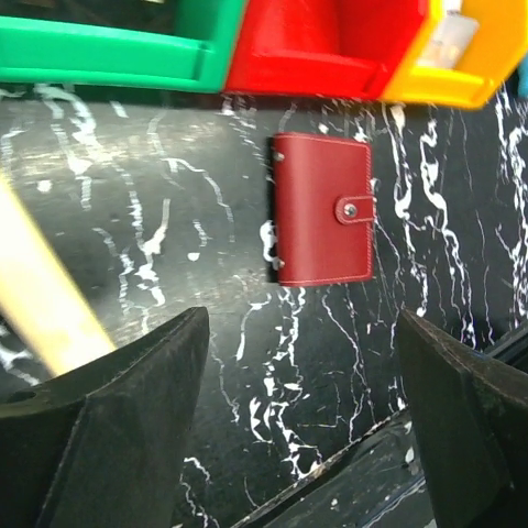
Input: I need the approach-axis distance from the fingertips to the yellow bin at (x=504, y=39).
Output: 273 millimetres
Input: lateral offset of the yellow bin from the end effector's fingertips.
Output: 158 millimetres to the right
